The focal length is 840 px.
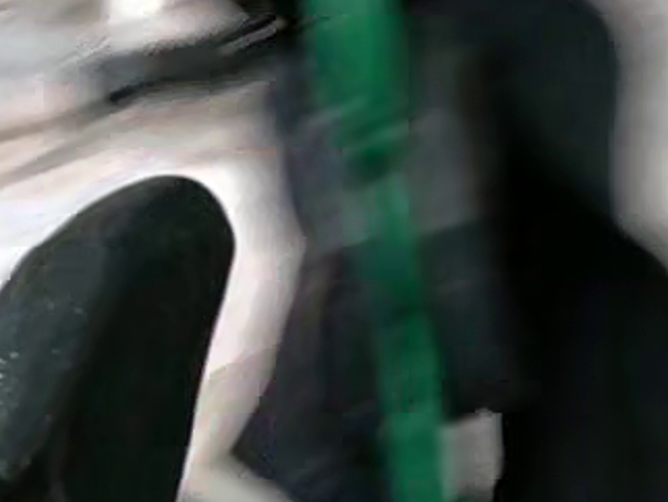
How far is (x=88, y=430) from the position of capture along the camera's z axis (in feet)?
0.212

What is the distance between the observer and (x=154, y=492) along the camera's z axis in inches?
3.07

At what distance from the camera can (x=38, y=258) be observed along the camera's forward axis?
0.261 ft

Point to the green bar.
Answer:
(378, 268)

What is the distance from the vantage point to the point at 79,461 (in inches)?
2.52

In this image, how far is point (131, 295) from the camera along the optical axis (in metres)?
0.072

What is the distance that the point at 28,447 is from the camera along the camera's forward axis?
0.199 feet

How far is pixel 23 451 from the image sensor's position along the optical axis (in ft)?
0.198

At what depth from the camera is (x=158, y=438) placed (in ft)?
0.256
